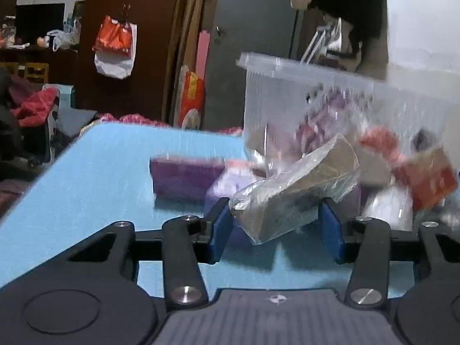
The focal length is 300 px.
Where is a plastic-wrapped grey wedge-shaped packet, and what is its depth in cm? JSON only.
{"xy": [296, 193], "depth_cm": 14.2}
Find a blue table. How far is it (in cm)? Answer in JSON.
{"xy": [92, 172], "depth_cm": 26.2}
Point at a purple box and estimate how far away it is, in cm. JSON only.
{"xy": [185, 176], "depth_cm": 24.8}
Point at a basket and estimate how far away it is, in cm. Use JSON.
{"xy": [275, 66], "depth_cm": 28.6}
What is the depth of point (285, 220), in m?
0.142
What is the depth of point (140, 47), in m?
2.146
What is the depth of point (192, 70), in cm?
261.8
